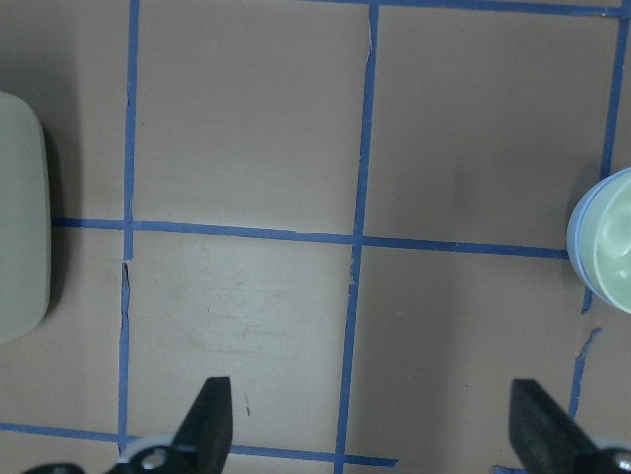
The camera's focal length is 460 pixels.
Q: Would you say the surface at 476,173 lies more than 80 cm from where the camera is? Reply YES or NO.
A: NO
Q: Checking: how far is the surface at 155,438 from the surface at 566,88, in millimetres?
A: Roughly 561 mm
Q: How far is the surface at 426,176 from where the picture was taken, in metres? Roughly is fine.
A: Roughly 0.46 m
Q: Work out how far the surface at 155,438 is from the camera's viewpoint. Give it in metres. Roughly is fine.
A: Roughly 0.50 m
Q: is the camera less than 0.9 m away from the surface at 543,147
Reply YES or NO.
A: YES
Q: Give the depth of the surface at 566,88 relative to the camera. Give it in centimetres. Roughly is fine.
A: Roughly 45 cm
